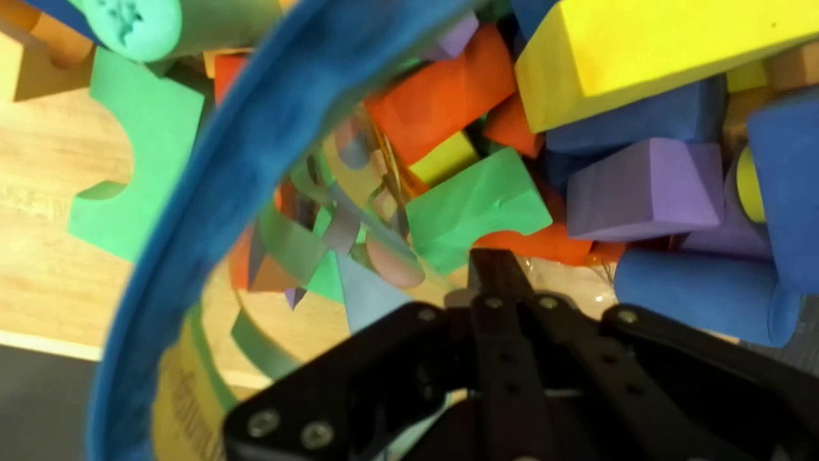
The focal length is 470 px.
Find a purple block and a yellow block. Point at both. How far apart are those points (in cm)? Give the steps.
Purple block: at (647, 194), depth ≈ 21.1 cm
Yellow block: at (453, 155), depth ≈ 28.0 cm
Offset across the image ≈ 8.6 cm
Depth offset = 28.0 − 21.1 = 6.9 cm
Distance = √(offset across the image² + depth offset²) = √(8.6² + 6.9²) = 11.0 cm
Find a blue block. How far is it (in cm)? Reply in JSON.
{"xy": [681, 114], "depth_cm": 21.0}
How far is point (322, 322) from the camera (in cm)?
42.9
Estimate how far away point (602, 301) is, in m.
0.389
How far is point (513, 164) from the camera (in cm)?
26.3
